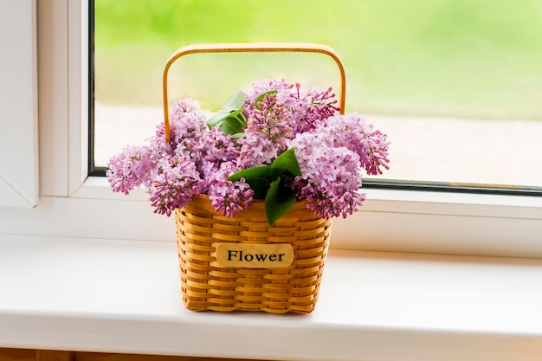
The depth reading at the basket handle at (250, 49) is 36in.
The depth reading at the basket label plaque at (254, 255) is 35in.
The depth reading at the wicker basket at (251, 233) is 35in.
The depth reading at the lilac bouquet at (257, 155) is 34in.
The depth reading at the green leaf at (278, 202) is 34in.
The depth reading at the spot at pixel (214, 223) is 35in.
